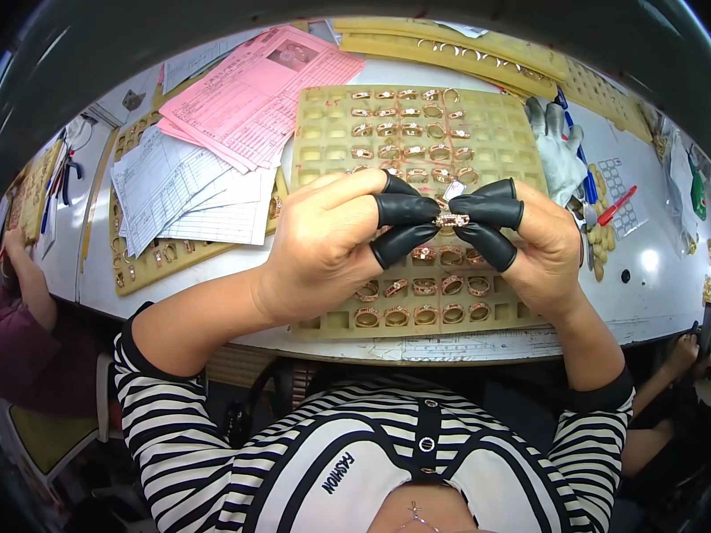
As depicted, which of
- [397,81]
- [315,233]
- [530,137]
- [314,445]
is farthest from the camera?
[397,81]

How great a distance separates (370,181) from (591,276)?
291 mm

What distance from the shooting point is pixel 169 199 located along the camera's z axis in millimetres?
232

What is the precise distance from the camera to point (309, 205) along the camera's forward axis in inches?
5.49

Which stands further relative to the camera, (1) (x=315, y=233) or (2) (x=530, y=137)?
(2) (x=530, y=137)

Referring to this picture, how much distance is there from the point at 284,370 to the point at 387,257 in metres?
0.553

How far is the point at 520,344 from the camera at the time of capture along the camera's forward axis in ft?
0.759

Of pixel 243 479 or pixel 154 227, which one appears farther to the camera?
pixel 154 227

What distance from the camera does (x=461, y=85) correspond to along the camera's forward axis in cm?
26.6

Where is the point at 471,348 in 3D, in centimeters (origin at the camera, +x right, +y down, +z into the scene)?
(10.9, 7.8, 23.5)

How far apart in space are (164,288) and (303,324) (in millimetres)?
173

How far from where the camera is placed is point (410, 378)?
16.01 inches

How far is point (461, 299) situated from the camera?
223mm

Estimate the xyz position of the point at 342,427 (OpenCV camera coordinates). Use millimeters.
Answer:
(-12, 136, 201)

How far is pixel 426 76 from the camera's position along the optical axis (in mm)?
268

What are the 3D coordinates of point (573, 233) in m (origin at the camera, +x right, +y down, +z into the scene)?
(0.130, -0.020, 0.124)

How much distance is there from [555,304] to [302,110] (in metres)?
0.287

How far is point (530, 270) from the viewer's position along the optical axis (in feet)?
0.475

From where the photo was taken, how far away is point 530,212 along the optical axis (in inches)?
5.10

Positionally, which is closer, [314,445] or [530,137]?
[314,445]

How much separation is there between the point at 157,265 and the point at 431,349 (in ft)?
0.987

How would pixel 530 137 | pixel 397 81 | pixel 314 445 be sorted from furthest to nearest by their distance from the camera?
pixel 397 81 → pixel 530 137 → pixel 314 445

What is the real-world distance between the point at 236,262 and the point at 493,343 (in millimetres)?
265
